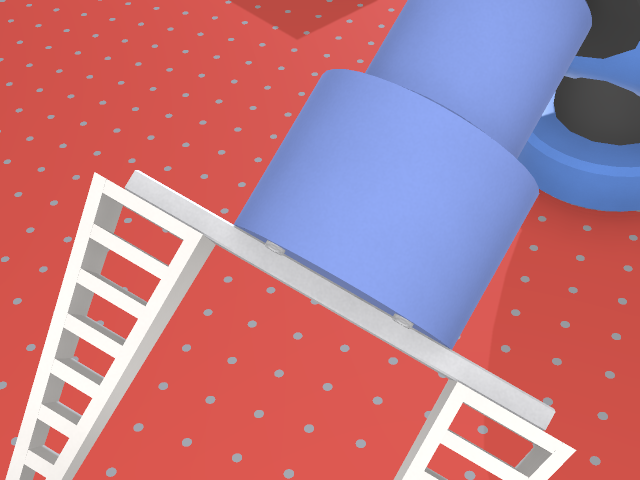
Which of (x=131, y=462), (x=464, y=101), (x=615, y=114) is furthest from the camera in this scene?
(x=615, y=114)

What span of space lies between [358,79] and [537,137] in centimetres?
36.5

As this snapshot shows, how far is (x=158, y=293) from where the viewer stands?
221 millimetres

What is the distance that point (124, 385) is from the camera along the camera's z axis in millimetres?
229

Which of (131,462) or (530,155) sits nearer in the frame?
(131,462)

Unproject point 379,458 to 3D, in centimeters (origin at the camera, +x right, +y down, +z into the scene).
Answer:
(2.9, 10.5, 43.1)

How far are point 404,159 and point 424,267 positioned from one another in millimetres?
24

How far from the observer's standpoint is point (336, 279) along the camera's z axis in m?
0.206

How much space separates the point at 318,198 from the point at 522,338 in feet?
1.004

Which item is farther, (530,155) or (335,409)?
(530,155)

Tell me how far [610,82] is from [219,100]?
0.276m

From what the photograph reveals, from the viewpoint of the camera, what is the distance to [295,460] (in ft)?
1.417

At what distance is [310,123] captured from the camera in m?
0.214

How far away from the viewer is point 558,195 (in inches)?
21.84

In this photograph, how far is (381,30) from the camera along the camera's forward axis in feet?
2.349

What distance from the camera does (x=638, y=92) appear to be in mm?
514

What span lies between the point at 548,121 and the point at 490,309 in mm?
139

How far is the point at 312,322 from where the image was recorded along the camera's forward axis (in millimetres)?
495

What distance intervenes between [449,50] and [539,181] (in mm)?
364

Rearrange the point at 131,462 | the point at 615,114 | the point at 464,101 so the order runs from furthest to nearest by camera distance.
1. the point at 615,114
2. the point at 131,462
3. the point at 464,101

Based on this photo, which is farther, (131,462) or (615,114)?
(615,114)

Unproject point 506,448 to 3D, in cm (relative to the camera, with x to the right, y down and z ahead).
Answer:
(9.0, 10.0, 43.3)

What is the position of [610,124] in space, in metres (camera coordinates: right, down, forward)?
(0.173, -0.069, 0.535)
